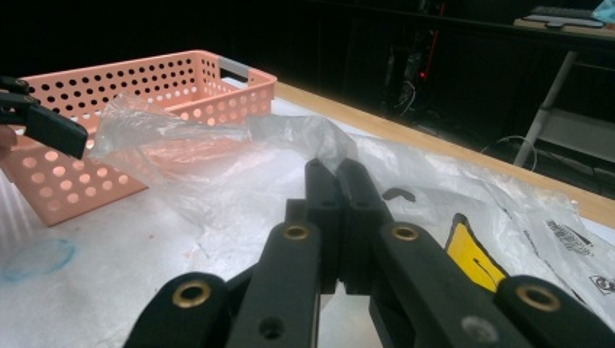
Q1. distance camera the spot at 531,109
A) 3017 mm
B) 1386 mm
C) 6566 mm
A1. B

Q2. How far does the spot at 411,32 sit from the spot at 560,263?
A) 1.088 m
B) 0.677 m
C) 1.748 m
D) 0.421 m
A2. C

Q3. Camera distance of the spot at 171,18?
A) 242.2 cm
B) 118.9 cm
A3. B

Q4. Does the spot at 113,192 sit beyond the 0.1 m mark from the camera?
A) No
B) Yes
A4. B

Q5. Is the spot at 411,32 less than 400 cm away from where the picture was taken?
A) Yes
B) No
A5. A

